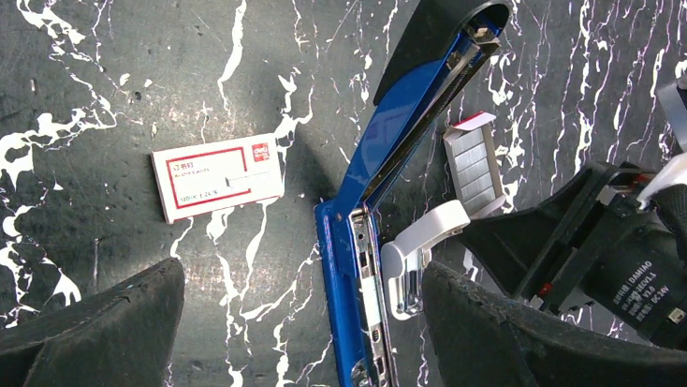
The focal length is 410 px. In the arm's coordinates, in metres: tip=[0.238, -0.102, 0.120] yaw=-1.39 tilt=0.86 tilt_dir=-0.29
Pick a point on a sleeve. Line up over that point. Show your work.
Sleeve: at (218, 175)
Going straight down, the gripper lands at: (221, 228)
Gap right in the image ~ -0.005 m
Gap up in the image ~ 0.031 m
Image right, in the arm's axes = (cos(yaw), sin(yaw)) = (cos(-1.39), sin(-1.39)) = (0.180, -0.984)
Image up, in the arm's axes = (-sin(yaw), cos(yaw)) = (0.984, 0.180)
Move = gap right * image right + gap up * image up = -0.005 * (0.180, -0.984) + 0.031 * (0.984, 0.180) = (0.030, 0.010) m
New position = tip + move = (0.238, -0.102) + (0.030, 0.010) = (0.268, -0.092) m
Length of the move = sqrt(0.030**2 + 0.010**2) = 0.032 m
Lined up before moving (within 0.02 m)? 0.032 >= 0.02, so no
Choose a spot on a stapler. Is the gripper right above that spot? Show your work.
Stapler: at (387, 162)
Going straight down, the gripper lands at: (221, 228)
Gap right in the image ~ 0.073 m
Gap up in the image ~ 0.039 m
Image right, in the arm's axes = (cos(yaw), sin(yaw)) = (cos(-1.39), sin(-1.39)) = (0.180, -0.984)
Image up, in the arm's axes = (-sin(yaw), cos(yaw)) = (0.984, 0.180)
Move = gap right * image right + gap up * image up = 0.073 * (0.180, -0.984) + 0.039 * (0.984, 0.180) = (0.052, -0.065) m
New position = tip + move = (0.238, -0.102) + (0.052, -0.065) = (0.290, -0.167) m
Length of the move = sqrt(0.052**2 + (-0.065)**2) = 0.083 m
Lined up (within 0.02 m)? 0.083 >= 0.02, so no
